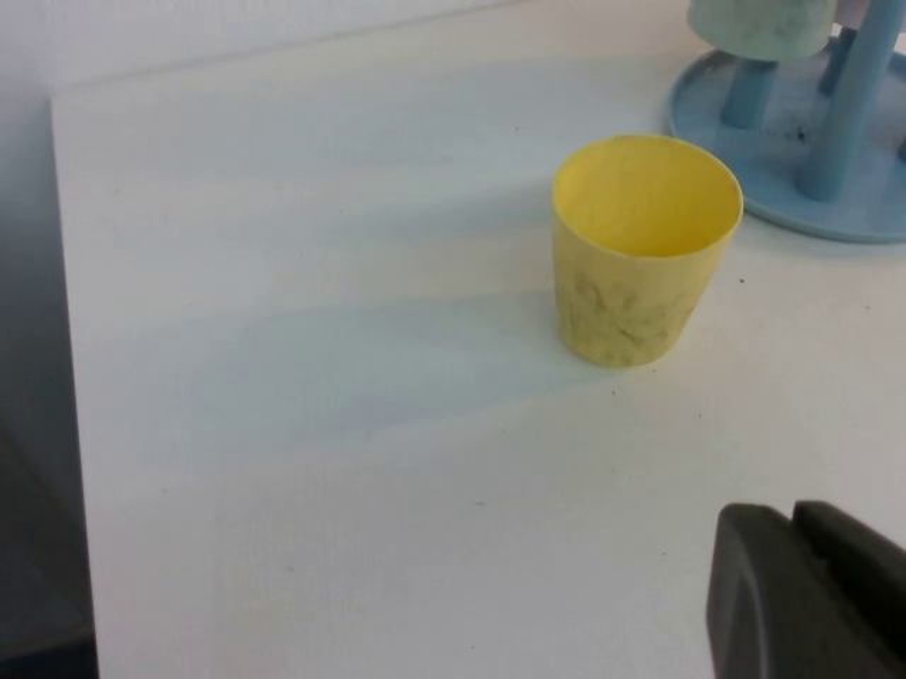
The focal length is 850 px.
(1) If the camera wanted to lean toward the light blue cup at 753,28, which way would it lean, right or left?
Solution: Right.
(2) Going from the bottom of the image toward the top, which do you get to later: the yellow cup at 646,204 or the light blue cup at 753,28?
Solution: The light blue cup.
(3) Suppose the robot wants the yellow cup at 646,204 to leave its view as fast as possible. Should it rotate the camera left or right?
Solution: Left.
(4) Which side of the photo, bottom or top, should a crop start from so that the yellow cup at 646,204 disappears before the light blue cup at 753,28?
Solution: Bottom.
